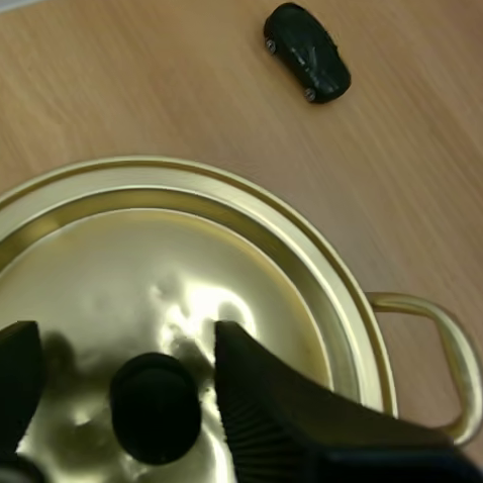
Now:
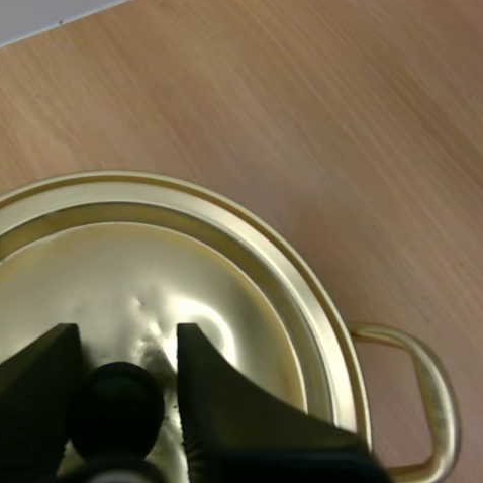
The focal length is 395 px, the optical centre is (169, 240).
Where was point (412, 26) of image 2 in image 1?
[431, 22]
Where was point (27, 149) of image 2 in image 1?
[15, 124]
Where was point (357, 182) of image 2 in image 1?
[354, 183]
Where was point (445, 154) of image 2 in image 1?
[449, 160]
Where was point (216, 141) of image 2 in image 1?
[213, 131]
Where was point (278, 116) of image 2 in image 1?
[279, 108]
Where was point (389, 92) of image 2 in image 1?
[398, 91]
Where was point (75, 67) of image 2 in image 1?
[71, 40]
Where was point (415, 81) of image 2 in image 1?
[427, 81]
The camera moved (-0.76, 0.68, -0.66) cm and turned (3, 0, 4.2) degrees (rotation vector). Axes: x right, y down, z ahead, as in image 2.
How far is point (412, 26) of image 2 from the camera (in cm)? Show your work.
In image 1: (431, 22)
Lens distortion: small
Without the rotation = (431, 22) rotated by (-3, 0, -4.2) degrees = (408, 30)
Parallax in x = 408 − 412 = -4 px, too small to triangulate
Depth ≈ 29.9 cm
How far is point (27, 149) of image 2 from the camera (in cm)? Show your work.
In image 1: (15, 124)
Lens distortion: small
Without the rotation = (15, 124) rotated by (-3, 0, -4.2) degrees = (10, 157)
Parallax in x = 10 − 27 = -17 px
Pixels from centre = 10 − 169 = -159 px
Depth = (focal length × move right − pixels from centre × move ahead) / parallax = (395 × (-0.76) − (-159) × (-0.66)) / (-17) = (-300.2 − 104.94) / (-17) = -405.14 / (-17) = 23.8 cm
